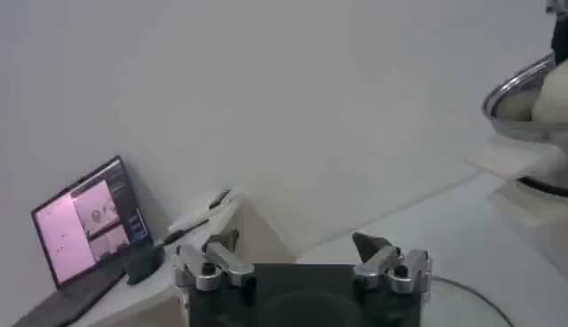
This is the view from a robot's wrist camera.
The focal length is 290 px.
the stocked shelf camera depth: Can't see any stocked shelf.
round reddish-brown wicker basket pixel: Not visible.
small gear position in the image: Not found.
